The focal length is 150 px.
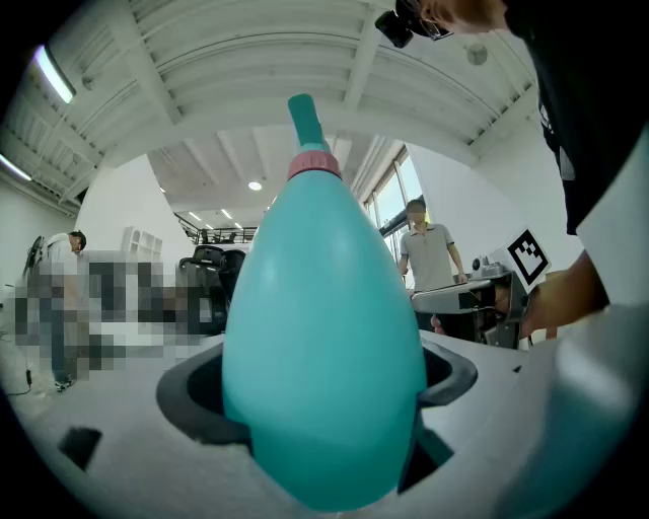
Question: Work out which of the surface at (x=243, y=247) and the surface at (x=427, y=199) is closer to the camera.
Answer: Between the surface at (x=243, y=247) and the surface at (x=427, y=199), the one closer to the camera is the surface at (x=427, y=199).

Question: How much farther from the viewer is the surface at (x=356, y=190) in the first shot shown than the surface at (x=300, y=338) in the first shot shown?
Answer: The distance from the camera to the surface at (x=356, y=190) in the first shot shown exceeds that to the surface at (x=300, y=338) in the first shot shown by 5.96 m.

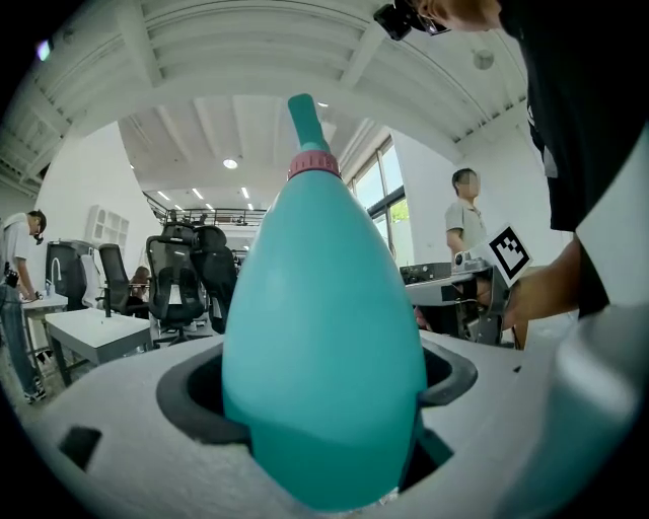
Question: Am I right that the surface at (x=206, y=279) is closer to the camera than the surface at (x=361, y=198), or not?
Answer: yes

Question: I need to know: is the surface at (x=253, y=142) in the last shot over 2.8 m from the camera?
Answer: yes

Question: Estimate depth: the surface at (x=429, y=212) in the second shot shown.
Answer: The distance from the camera to the surface at (x=429, y=212) in the second shot shown comes out to 2.38 m.

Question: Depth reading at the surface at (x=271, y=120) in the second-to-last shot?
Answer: Measured from the camera, the surface at (x=271, y=120) in the second-to-last shot is 1.14 m away.

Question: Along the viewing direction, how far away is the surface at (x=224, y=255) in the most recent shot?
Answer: Relative to the camera, the surface at (x=224, y=255) in the most recent shot sits at a depth of 0.84 m.

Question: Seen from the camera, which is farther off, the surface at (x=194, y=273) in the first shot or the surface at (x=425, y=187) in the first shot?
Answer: As for the surface at (x=194, y=273) in the first shot and the surface at (x=425, y=187) in the first shot, the farther away is the surface at (x=425, y=187) in the first shot.

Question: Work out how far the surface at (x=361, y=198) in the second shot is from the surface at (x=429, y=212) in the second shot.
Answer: Going straight from the surface at (x=361, y=198) in the second shot to the surface at (x=429, y=212) in the second shot covers 3.26 m.

